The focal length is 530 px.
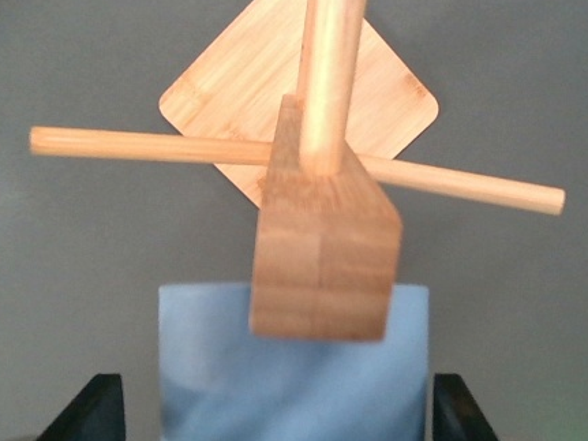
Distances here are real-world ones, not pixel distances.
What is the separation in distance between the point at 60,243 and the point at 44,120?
0.336ft

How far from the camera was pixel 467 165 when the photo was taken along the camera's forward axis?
43.0 cm

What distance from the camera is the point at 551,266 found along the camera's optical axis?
455mm

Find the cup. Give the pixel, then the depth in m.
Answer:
[292,422], 0.128 m

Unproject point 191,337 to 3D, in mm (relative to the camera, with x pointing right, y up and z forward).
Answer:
(-25, -28, 129)

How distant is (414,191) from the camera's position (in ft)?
1.429

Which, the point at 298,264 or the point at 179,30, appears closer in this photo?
the point at 298,264

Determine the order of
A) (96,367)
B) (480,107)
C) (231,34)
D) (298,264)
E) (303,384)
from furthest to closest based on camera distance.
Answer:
1. (96,367)
2. (480,107)
3. (231,34)
4. (303,384)
5. (298,264)

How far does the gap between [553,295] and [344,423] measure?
1.306ft

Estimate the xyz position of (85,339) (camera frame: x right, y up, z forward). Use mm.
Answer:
(-184, -105, 471)

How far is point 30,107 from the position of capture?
0.414m

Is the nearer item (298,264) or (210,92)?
(298,264)

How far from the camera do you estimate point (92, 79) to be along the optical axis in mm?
408

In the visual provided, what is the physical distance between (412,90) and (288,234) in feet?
1.128

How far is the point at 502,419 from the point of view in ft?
1.637

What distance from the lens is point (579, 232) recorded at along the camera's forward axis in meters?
0.447

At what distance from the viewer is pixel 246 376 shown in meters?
0.127

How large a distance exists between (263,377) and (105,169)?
344 millimetres
